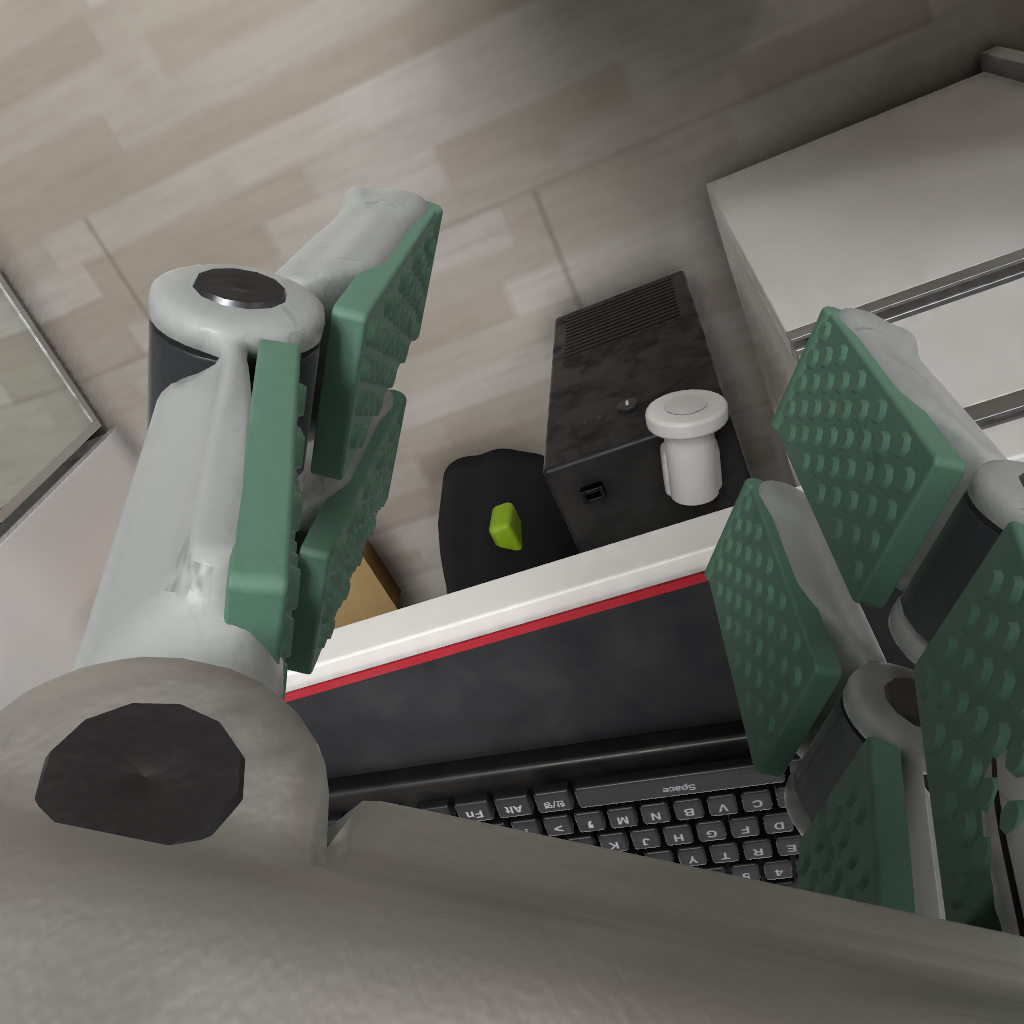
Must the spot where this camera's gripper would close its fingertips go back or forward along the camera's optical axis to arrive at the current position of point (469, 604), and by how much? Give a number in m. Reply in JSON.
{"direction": "forward", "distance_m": 0.369}

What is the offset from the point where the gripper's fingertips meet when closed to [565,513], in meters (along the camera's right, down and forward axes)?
(0.040, 0.009, 0.722)

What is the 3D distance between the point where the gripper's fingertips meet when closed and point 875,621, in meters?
0.384

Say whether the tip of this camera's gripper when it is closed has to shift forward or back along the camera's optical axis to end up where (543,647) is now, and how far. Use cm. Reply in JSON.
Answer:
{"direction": "forward", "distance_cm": 35.9}

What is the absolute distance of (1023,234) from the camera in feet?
2.048

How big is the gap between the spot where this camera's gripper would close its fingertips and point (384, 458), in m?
0.029

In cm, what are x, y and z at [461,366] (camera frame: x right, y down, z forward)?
(-7.0, -20.1, 124.0)

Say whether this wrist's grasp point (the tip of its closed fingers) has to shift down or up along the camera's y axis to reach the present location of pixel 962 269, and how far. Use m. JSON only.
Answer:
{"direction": "up", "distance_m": 0.159}

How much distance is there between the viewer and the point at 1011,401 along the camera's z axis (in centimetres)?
47.0

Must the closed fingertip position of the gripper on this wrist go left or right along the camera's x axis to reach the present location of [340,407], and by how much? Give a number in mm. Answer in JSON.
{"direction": "left", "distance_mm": 29}

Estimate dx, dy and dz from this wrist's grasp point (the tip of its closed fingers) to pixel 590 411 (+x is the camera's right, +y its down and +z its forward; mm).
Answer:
(67, -92, 766)

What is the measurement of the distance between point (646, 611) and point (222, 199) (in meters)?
0.921

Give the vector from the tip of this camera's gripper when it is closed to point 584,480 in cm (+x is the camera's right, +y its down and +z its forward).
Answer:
(5.6, -2.1, 70.2)

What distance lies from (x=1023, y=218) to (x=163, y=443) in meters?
0.727

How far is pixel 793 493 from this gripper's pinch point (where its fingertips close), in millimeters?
37

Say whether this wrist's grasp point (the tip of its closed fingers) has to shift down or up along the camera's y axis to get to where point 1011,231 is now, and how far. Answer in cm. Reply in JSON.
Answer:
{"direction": "up", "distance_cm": 19.1}

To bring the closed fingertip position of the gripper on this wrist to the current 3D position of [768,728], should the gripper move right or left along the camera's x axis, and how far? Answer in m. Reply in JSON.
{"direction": "right", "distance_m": 0.022}

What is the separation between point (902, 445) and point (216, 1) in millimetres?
1156

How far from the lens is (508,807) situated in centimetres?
51.6

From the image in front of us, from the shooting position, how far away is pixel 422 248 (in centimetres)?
11.8
